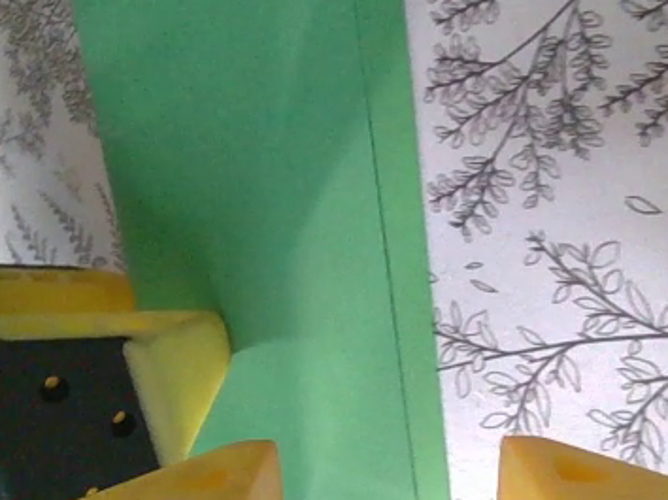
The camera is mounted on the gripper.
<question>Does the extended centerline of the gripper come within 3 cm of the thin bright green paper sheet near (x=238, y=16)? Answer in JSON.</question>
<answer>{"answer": false}</answer>
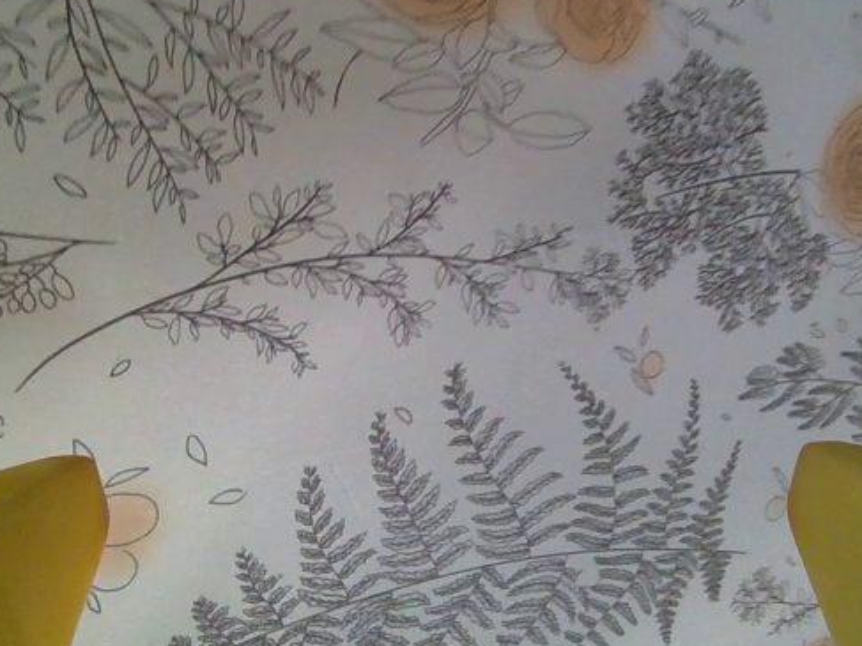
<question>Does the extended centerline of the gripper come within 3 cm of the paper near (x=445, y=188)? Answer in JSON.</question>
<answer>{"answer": true}</answer>
